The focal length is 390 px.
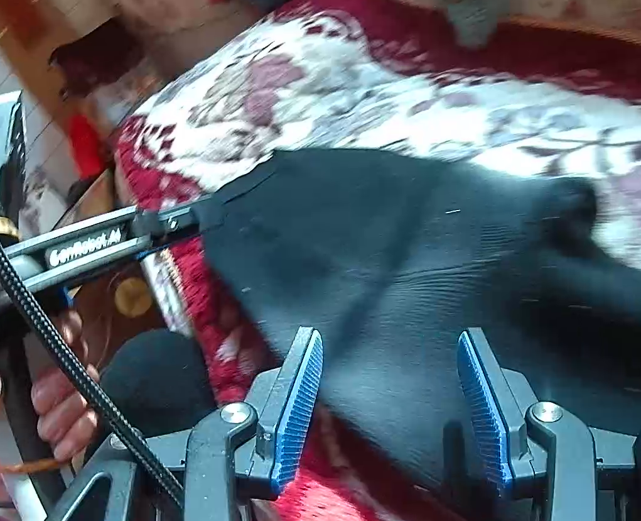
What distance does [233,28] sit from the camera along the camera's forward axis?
49.36 inches

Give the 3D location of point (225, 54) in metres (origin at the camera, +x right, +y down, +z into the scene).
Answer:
(-0.192, -0.376, 0.640)

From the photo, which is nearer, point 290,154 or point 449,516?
point 449,516

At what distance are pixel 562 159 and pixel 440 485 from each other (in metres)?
0.212

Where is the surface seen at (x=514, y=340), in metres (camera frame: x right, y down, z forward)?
(0.072, 0.031, 0.130)

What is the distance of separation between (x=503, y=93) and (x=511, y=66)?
97 millimetres

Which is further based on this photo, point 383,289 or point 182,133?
point 182,133

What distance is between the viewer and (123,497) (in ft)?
0.193

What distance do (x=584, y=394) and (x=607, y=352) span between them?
0.017 metres

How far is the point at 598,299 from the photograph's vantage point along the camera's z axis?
11.0 centimetres

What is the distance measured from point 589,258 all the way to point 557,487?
10.0cm

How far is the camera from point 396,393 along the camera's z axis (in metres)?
0.149

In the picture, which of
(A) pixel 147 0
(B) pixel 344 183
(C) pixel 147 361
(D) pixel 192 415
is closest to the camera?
(B) pixel 344 183

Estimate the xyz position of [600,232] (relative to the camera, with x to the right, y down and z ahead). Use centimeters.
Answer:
(14.3, -1.3, 16.2)

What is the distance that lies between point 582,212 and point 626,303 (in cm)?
4.0

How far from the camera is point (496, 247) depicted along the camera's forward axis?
146mm

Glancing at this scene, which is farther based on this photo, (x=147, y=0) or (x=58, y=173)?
(x=58, y=173)

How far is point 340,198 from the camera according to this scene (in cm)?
25.3

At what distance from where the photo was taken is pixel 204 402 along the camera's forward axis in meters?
0.303

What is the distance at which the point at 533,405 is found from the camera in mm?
74

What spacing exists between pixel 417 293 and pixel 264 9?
3.804 feet

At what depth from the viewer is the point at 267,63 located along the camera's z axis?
0.523m

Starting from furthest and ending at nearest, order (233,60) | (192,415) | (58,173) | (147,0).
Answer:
(58,173), (147,0), (233,60), (192,415)
